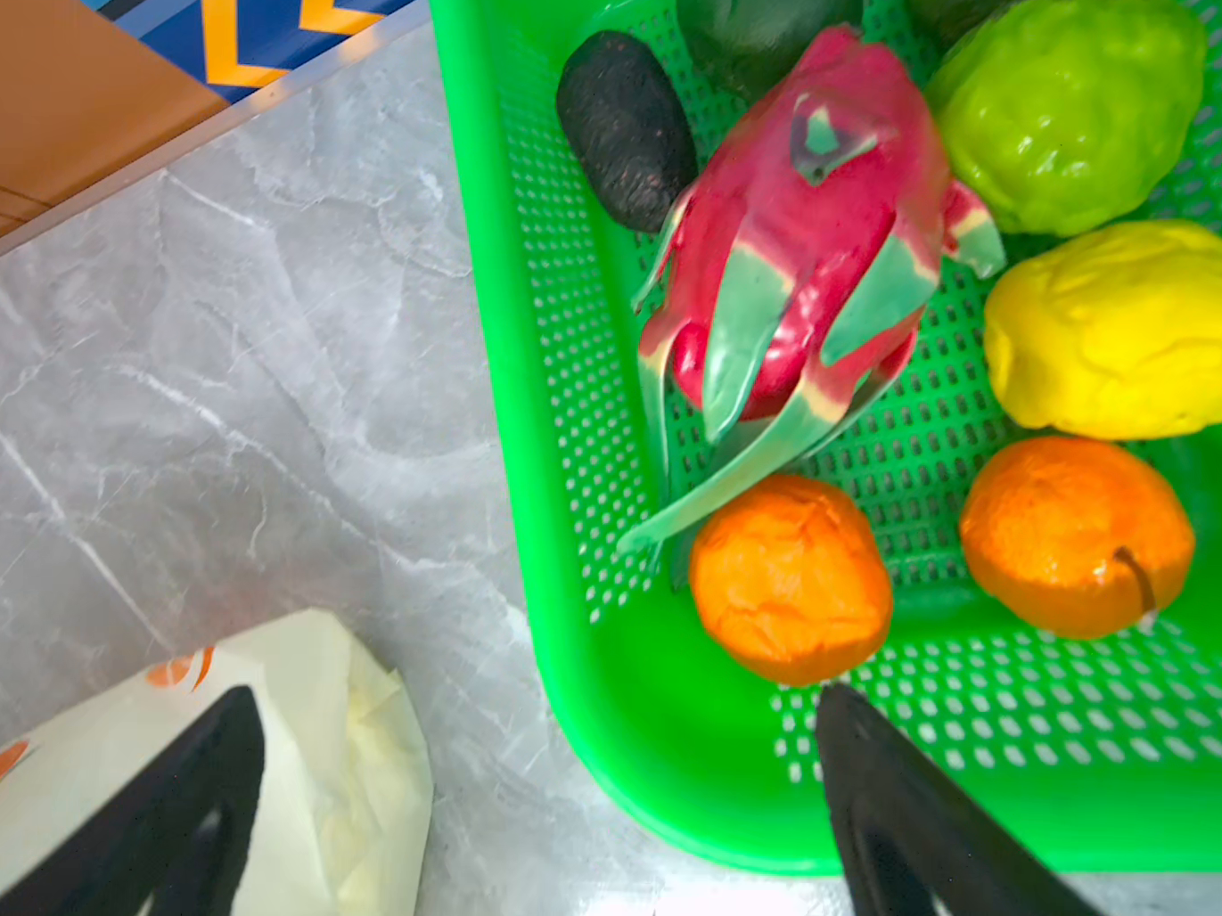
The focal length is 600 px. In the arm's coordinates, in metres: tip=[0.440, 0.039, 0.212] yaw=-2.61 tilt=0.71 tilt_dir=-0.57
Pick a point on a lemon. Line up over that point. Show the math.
Lemon: pixel (1132, 326)
Going straight down, the gripper lands at: (681, 571)
Offset right in the image: about 0.138 m
Offset up in the image: about 0.075 m
Image right, in the arm's axes = (cos(yaw), sin(yaw)) = (cos(-2.61), sin(-2.61)) = (-0.862, -0.507)
Image up, in the arm's axes = (-sin(yaw), cos(yaw)) = (0.507, -0.862)
Move = offset right * image right + offset up * image up = 0.138 * (-0.862, -0.507) + 0.075 * (0.507, -0.862) = (-0.081, -0.135) m
New position = tip + move = (0.440, 0.039) + (-0.081, -0.135) = (0.359, -0.096) m
Distance to move = sqrt((-0.081)^2 + (-0.135)^2) = 0.157 m
Lined up to begin with (within 0.02 m)? 0.157 >= 0.02, so no
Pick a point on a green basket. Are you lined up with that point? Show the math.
Green basket: pixel (1216, 741)
Going straight down, the gripper lands at: (681, 571)
Offset right in the image: about 0.140 m
Offset up in the image: about -0.029 m
Image right, in the arm's axes = (cos(yaw), sin(yaw)) = (cos(-2.61), sin(-2.61)) = (-0.862, -0.507)
Image up, in the arm's axes = (-sin(yaw), cos(yaw)) = (0.507, -0.862)
Move = offset right * image right + offset up * image up = 0.140 * (-0.862, -0.507) + (-0.029) * (0.507, -0.862) = (-0.135, -0.046) m
New position = tip + move = (0.440, 0.039) + (-0.135, -0.046) = (0.305, -0.007) m
Distance to move = sqrt((-0.135)^2 + (-0.046)^2) = 0.143 m
Lined up (within 0.02 m)? 0.143 >= 0.02, so no
